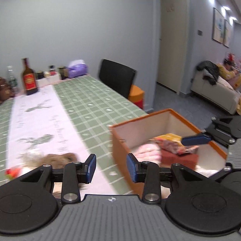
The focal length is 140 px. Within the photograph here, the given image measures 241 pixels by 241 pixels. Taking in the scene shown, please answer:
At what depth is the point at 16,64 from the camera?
2.401 ft

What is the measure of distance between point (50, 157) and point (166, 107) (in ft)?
6.64

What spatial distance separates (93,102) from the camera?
0.68 m

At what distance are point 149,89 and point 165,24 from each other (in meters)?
1.64

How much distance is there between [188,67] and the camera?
2.10 m

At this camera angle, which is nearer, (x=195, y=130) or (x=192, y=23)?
(x=195, y=130)

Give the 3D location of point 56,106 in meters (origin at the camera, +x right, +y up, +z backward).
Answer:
(-0.325, 0.073, -0.644)

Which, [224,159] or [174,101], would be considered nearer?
[224,159]

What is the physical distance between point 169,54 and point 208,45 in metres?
0.93

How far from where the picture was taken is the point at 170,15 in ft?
6.22

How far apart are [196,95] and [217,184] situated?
291.4 cm

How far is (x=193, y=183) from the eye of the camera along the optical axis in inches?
2.61

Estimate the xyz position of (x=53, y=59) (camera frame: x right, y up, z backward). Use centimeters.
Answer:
(-50.5, 47.0, -89.1)

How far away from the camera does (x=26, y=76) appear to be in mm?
701

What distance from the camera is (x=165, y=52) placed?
241.6cm

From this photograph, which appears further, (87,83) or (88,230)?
(87,83)

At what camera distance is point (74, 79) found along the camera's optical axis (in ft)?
3.17
